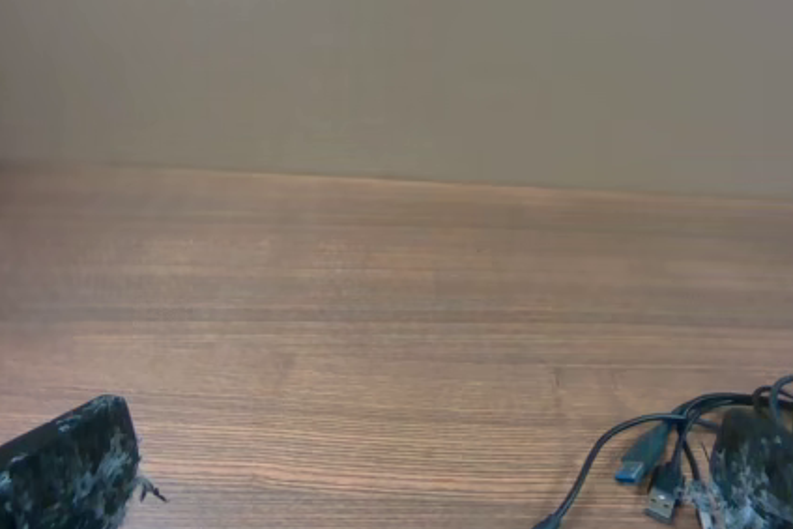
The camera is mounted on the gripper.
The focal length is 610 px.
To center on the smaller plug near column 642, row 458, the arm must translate right.
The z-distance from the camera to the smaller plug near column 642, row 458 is 312 mm.
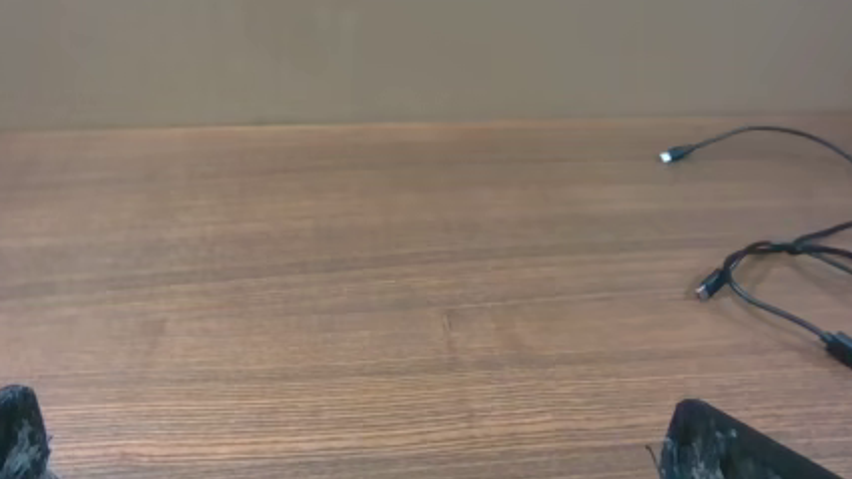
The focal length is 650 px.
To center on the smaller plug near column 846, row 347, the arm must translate right.
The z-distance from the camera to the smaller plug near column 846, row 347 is 343 mm.
